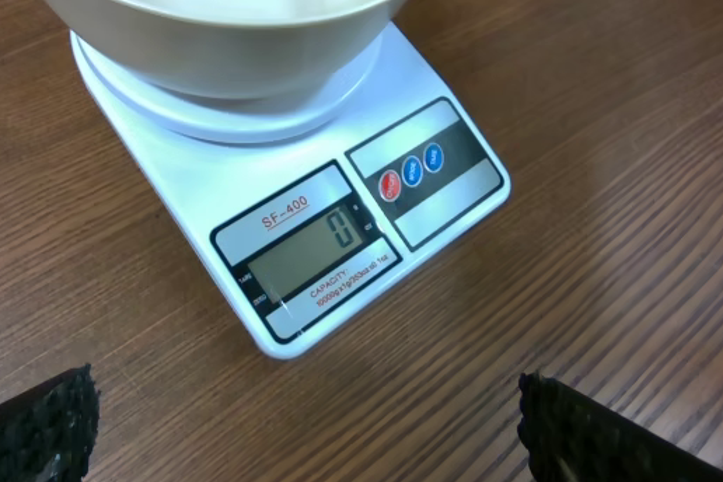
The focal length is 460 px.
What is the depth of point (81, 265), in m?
0.196
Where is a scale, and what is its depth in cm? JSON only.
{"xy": [322, 184], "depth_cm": 20.5}
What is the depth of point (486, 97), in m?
0.270
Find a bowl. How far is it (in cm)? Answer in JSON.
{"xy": [220, 53], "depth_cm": 13.7}
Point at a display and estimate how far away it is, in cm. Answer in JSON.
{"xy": [325, 240], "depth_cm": 20.0}
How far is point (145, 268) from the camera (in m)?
0.201
